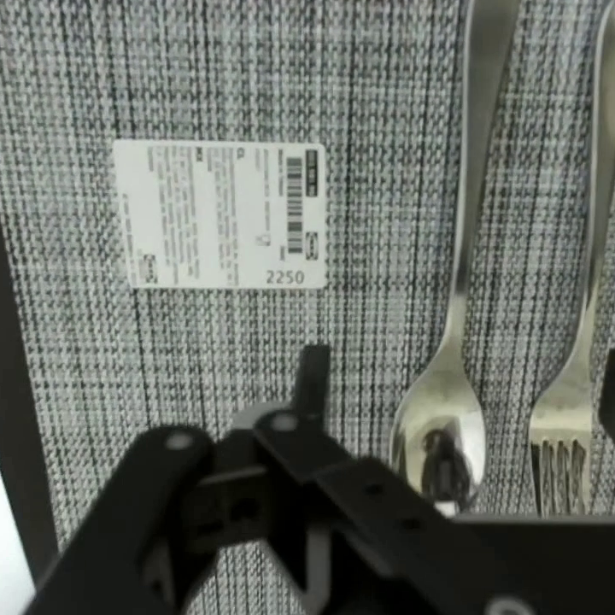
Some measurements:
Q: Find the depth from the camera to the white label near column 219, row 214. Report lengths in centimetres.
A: 18.8
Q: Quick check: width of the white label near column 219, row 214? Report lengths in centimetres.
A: 6.1
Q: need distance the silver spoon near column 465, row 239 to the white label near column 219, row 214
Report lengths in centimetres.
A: 7.5
